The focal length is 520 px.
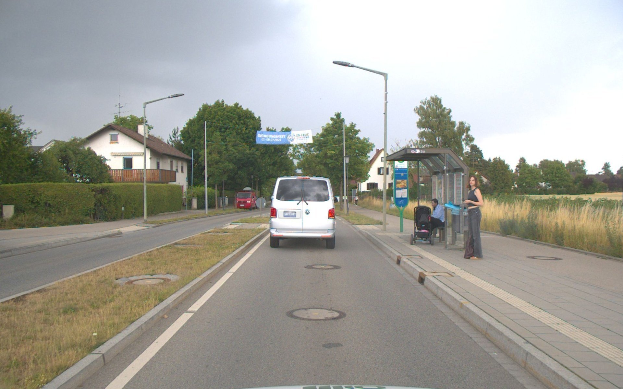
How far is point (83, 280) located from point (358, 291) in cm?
457

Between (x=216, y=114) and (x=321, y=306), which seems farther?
(x=216, y=114)

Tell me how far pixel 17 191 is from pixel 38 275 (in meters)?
18.4

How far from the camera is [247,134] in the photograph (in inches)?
2654

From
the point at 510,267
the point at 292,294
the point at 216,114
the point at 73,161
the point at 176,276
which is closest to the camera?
the point at 292,294

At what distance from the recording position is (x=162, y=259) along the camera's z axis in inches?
465

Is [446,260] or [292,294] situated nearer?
[292,294]

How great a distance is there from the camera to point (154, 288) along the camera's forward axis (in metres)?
8.01

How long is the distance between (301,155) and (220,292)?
49424 millimetres

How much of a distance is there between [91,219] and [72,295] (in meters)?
21.5

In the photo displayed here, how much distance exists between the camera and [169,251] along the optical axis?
13.3m

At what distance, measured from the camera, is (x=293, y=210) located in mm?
13935

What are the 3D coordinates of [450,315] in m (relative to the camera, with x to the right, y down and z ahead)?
(1.74, 1.53, 6.79)

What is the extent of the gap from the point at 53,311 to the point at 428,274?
5.86m

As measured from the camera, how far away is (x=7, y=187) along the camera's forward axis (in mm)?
26035

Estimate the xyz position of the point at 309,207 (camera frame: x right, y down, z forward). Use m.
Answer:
(-0.19, 0.42, 13.93)

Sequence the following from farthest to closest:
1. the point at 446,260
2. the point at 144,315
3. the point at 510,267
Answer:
the point at 446,260
the point at 510,267
the point at 144,315

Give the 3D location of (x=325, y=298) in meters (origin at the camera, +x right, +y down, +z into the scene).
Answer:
(0.13, 1.50, 7.67)

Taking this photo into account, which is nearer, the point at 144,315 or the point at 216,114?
the point at 144,315

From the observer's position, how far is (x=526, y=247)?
47.5ft

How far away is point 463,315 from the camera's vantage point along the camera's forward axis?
22.1 feet

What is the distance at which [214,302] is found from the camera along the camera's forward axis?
7306 millimetres

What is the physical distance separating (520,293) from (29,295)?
711 centimetres
